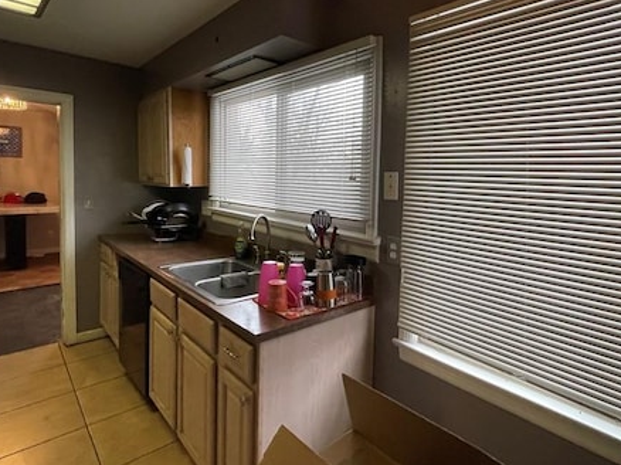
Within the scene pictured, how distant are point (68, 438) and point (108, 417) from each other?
20cm

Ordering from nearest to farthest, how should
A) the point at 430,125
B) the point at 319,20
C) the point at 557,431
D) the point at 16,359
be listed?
the point at 557,431 → the point at 430,125 → the point at 319,20 → the point at 16,359

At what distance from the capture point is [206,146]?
297 centimetres

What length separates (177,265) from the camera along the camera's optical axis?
2262mm

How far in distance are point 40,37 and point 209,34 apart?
141 centimetres

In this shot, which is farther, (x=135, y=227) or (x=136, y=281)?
(x=135, y=227)

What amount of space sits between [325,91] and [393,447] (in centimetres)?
159

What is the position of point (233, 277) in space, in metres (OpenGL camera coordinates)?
(-0.45, -0.25, -2.22)

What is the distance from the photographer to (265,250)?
2.28 metres

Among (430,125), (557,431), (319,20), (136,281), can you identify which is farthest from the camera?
(136,281)

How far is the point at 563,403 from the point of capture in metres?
1.11

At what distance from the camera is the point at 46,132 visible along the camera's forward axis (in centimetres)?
574

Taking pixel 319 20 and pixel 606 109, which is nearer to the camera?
pixel 606 109

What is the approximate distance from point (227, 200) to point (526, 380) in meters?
2.26

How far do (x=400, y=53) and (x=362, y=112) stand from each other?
32cm

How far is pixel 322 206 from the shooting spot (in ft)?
6.36

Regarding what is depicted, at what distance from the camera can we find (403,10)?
1.42 m

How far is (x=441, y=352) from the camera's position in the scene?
57.2 inches

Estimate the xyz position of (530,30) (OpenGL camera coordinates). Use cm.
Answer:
(73, 67, -104)

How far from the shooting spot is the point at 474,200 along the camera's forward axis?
127 cm

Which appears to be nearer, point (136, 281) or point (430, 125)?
point (430, 125)

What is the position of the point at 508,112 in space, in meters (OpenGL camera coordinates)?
(0.69, 0.42, -1.13)

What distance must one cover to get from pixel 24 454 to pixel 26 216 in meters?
4.56
